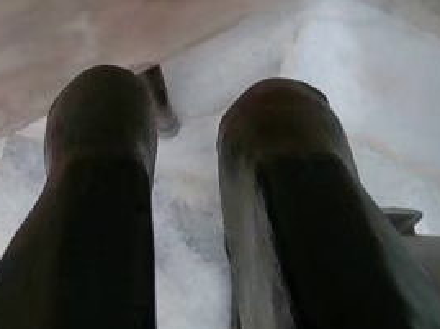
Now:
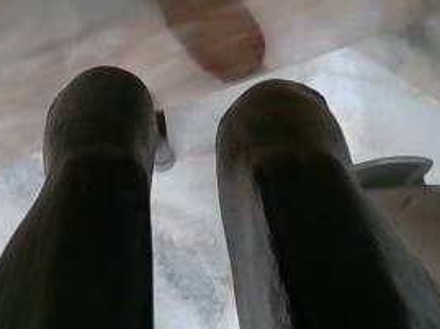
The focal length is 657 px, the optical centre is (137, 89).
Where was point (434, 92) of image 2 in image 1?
[429, 27]
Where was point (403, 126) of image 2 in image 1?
[403, 65]
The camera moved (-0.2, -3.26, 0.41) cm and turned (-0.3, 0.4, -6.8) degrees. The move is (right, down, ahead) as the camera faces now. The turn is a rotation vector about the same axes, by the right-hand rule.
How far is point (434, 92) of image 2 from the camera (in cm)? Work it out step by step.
Match in image 1: (429, 27)
Lens distortion: small
Corrected for the turn = (429, 27) rotated by (0.3, -0.4, 6.8) degrees = (429, 58)
Parallax in y = 58 - 92 = -34 px
Pixels from centre = 58 - 89 = -31 px
Depth = (focal length * move down - pixels from centre * move ahead) / parallax = (657 * (-3.26) - (-31) * 0.41) / (-34) = (-2141.82 - (-12.71)) / (-34) = -2129.11 / (-34) = 62.6 cm
